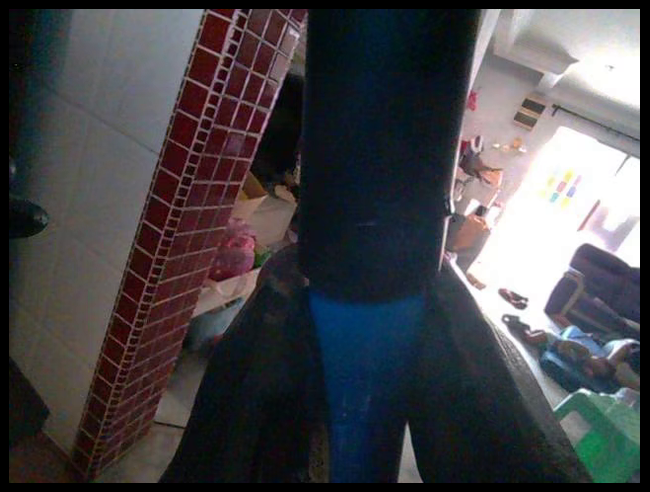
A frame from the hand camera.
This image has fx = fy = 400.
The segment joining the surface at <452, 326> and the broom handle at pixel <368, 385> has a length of nineteen millimetres.
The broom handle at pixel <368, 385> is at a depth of seventy-two millimetres.
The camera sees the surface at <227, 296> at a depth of one thousand sixty-one millimetres.
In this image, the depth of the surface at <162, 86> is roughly six hundred thirty-three millimetres.
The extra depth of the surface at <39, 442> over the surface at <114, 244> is one hundred sixty-two millimetres.
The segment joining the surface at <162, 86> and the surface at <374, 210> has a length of six hundred seventy-two millimetres.
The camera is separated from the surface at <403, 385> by seventy-three millimetres.
